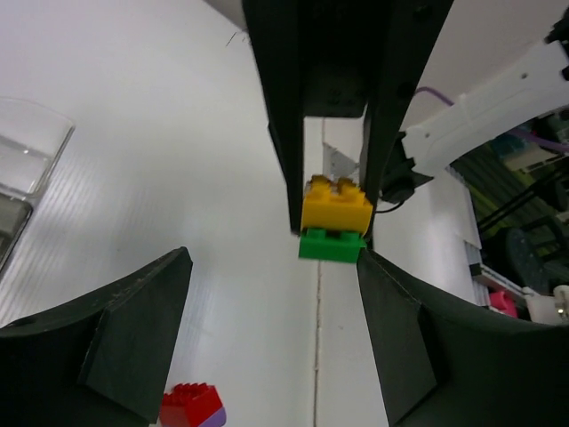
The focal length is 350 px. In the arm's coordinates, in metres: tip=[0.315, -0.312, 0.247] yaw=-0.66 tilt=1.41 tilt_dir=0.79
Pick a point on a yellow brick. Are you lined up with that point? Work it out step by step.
Yellow brick: pixel (339, 206)
Where the gripper would land, going straight down: (124, 336)
Gap right in the image ≈ 0.026 m
Gap up in the image ≈ 0.025 m
Image right, in the arm's axes = (cos(yaw), sin(yaw)) = (cos(-0.66), sin(-0.66)) = (0.790, -0.613)
Image up, in the arm's axes = (-sin(yaw), cos(yaw)) = (0.613, 0.790)
Move = gap right × image right + gap up × image up = 0.026 × (0.790, -0.613) + 0.025 × (0.613, 0.790) = (0.036, 0.004) m
Target = tip + move = (0.315, -0.312) + (0.036, 0.004) = (0.351, -0.308) m
Distance to move = √(0.036² + 0.004²) = 0.036 m
Lined up (within 0.02 m)? 0.036 ≥ 0.02, so no
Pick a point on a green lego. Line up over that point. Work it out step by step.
Green lego: pixel (321, 246)
Where the gripper would land, going straight down: (124, 336)
Gap right in the image ≈ 0.026 m
Gap up in the image ≈ 0.010 m
Image right, in the arm's axes = (cos(yaw), sin(yaw)) = (cos(-0.66), sin(-0.66)) = (0.790, -0.613)
Image up, in the arm's axes = (-sin(yaw), cos(yaw)) = (0.613, 0.790)
Move = gap right × image right + gap up × image up = 0.026 × (0.790, -0.613) + 0.010 × (0.613, 0.790) = (0.027, -0.008) m
Target = tip + move = (0.315, -0.312) + (0.027, -0.008) = (0.342, -0.320) m
Distance to move = √(0.027² + (-0.008)²) = 0.028 m
Lined up already (within 0.02 m)? 0.028 ≥ 0.02, so no
